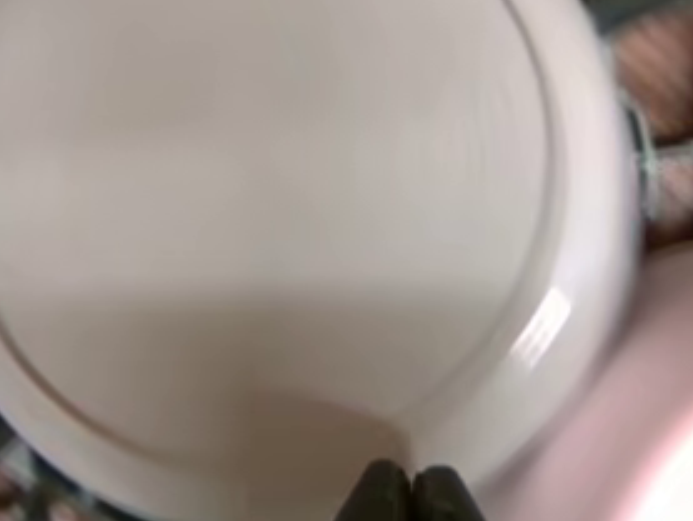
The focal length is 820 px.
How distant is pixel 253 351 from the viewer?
10.5 centimetres

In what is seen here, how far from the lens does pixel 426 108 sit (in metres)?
0.10

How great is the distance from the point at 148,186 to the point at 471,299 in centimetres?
4.4

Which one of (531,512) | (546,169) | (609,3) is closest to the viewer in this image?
(546,169)

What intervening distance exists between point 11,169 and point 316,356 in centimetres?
4.7

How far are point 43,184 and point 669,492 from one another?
0.326ft

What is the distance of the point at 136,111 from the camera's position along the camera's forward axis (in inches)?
4.23

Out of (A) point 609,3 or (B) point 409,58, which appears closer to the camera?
(B) point 409,58

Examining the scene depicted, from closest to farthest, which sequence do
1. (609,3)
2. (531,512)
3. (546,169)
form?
1. (546,169)
2. (531,512)
3. (609,3)

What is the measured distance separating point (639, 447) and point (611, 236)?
0.04 meters

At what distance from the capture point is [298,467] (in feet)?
0.34

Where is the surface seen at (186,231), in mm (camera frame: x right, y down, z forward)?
(-20, -4, 106)

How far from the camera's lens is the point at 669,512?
121 mm

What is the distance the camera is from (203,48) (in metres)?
0.11

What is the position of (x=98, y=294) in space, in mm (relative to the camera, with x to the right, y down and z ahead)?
(-32, 4, 108)

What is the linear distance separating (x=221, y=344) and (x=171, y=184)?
2.2 cm

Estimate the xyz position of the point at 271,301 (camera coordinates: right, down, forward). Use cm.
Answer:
(-0.9, 0.5, 10.4)

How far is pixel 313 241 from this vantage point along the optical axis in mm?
103

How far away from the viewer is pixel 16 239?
0.11 m

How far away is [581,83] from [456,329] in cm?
3.5

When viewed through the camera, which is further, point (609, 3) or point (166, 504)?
point (609, 3)

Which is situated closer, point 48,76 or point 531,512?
point 48,76

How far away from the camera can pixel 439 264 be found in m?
0.10
